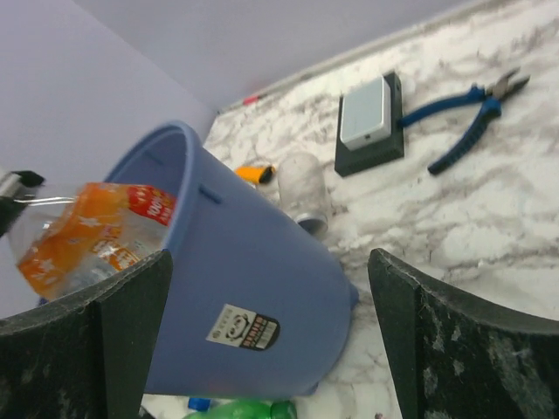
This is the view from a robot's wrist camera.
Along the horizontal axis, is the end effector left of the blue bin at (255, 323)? no
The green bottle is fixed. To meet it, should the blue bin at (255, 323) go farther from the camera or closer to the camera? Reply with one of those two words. farther
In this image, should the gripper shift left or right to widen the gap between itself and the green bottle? right
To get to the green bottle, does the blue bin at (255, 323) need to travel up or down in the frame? down
